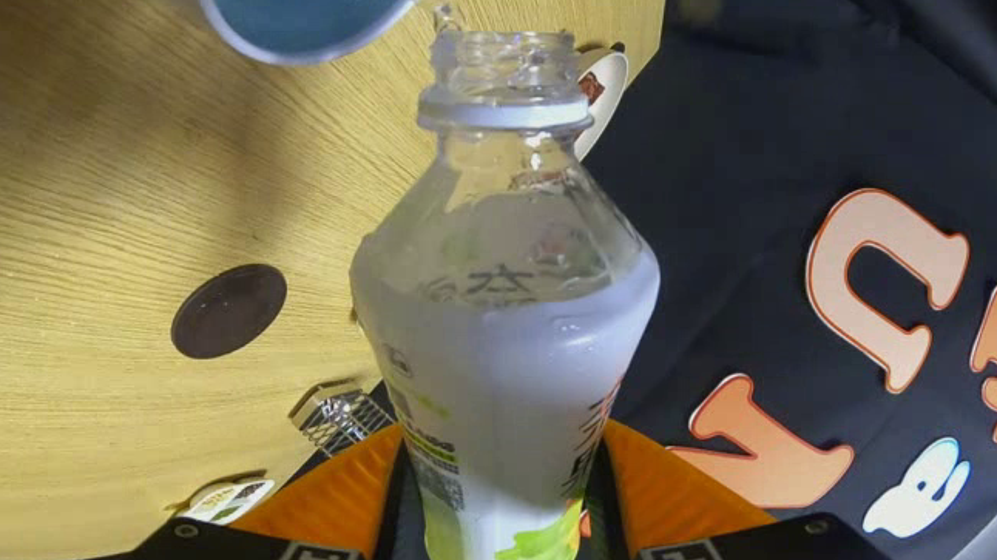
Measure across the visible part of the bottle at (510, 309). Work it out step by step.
True size: about 5.2 cm
Endpoints: (354, 261), (633, 348)
Size in pixels = sqrt((633 - 354)^2 + (348 - 261)^2) = 292 px
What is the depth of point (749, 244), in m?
0.667
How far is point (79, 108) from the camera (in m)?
0.148
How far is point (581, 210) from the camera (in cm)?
8.8
